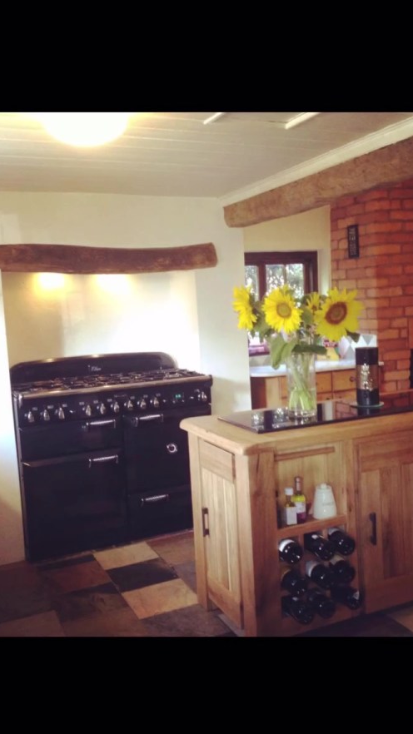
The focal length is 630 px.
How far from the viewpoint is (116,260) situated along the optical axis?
165 inches

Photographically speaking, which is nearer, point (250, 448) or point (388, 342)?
point (250, 448)

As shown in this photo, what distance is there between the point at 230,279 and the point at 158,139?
6.16 ft

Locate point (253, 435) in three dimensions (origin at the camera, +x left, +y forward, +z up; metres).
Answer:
(-0.19, 2.56, -0.28)

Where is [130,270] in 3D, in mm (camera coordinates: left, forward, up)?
(512, 4237, 646)

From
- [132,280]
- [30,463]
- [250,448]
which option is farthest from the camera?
[132,280]

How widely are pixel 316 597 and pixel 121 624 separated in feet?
3.29

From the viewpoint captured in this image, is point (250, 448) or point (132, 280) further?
point (132, 280)

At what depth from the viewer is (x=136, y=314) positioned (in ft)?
15.6

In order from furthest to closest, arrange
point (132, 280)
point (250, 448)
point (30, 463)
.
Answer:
point (132, 280)
point (30, 463)
point (250, 448)

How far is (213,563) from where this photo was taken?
113 inches

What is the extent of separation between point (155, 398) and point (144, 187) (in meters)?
1.34

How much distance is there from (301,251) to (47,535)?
4017mm

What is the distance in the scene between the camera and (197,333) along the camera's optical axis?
14.8 ft

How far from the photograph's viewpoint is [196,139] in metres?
2.83

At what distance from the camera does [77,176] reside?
3569 mm

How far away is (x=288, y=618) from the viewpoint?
2559 mm

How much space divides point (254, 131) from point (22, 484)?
244 cm

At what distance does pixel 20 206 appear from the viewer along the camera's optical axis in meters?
3.90

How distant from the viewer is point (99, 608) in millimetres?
3169

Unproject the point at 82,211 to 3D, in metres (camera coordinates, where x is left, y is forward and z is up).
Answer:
(0.81, 4.09, 1.00)

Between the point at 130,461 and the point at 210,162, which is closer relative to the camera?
the point at 210,162

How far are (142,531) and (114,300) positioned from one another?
5.53 feet
